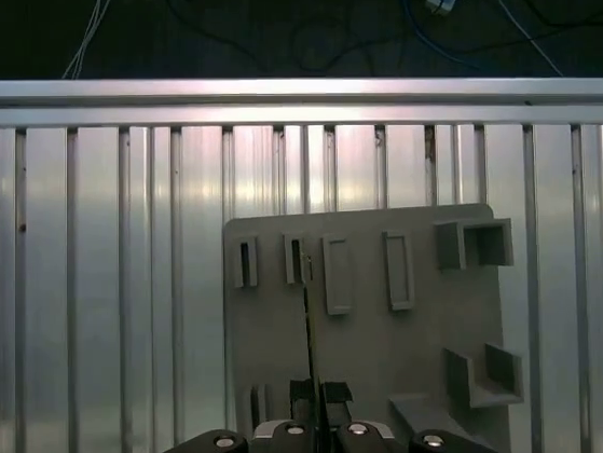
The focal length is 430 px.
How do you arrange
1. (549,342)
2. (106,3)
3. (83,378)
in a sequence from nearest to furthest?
1. (83,378)
2. (549,342)
3. (106,3)

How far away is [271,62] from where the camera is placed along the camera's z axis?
117.4 cm

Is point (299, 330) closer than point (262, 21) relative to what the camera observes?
Yes

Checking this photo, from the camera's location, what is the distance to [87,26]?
1.157 m

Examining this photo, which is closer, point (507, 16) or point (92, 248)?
point (92, 248)

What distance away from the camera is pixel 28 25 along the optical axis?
45.37 inches

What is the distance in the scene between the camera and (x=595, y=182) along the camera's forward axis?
34.6cm

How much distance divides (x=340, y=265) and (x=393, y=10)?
1115 mm

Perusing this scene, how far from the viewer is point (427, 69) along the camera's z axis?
1.204m

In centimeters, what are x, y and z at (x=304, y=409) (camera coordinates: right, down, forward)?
(0.1, 5.7, 13.3)

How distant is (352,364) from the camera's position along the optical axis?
0.318m

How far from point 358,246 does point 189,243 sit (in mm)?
129

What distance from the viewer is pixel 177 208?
32.9cm

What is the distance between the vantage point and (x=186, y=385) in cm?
31.8

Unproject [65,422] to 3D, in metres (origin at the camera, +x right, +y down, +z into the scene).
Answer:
(-0.178, 0.148, 0.312)

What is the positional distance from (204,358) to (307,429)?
0.228 metres

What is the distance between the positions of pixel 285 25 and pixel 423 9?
0.391 m

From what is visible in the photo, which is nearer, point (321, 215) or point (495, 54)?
point (321, 215)

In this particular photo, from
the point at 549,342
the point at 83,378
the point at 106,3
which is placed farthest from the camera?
the point at 106,3

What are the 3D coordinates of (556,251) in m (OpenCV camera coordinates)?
(0.201, 0.020, 0.341)

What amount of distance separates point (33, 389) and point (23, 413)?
2.1 cm

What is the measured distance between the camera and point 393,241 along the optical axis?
0.319 m

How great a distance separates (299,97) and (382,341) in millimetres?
198
